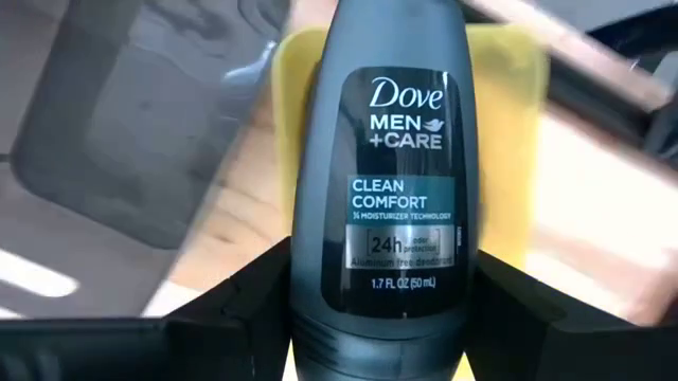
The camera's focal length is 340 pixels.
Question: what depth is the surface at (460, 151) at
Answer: Approximately 2.8 in.

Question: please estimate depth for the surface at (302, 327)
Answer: Approximately 3.0 in.

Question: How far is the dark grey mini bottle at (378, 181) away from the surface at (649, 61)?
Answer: Approximately 10.9 in.

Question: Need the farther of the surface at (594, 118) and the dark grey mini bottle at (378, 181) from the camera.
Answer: The surface at (594, 118).

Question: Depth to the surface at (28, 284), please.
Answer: Approximately 9.3 in.

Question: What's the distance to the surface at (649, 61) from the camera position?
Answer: Approximately 9.2 in.

